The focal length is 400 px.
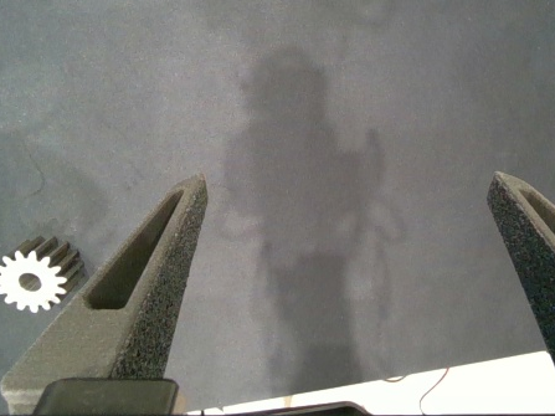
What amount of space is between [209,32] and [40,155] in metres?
0.154

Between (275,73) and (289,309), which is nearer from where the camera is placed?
(275,73)

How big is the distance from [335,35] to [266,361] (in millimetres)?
286

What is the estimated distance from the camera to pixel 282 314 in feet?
1.179

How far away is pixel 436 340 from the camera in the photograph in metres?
0.374

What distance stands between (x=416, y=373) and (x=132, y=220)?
29.8 centimetres

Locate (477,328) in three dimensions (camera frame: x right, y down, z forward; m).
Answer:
(0.191, 0.116, 0.371)

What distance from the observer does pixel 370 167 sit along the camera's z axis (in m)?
0.319

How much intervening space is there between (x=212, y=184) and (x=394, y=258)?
166 mm

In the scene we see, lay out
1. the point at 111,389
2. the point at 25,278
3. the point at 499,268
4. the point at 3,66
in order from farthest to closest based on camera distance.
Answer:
1. the point at 499,268
2. the point at 25,278
3. the point at 3,66
4. the point at 111,389

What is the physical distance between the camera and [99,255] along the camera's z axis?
1.106 feet

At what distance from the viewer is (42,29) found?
0.284m

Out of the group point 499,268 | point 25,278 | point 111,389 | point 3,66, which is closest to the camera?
point 111,389

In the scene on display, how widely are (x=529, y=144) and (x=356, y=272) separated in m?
0.179

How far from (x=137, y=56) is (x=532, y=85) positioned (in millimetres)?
299

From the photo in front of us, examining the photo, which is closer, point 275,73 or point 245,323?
point 275,73

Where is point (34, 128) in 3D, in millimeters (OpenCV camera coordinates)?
(-174, -57, 304)

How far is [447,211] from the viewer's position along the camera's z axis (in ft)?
1.090

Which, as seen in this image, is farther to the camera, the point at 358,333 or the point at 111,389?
the point at 358,333

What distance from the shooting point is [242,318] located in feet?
1.180

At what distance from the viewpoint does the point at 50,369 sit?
6.9cm

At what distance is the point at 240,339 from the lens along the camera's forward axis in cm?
36.7

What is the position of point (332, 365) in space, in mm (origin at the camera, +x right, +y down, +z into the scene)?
(52, 149, 378)
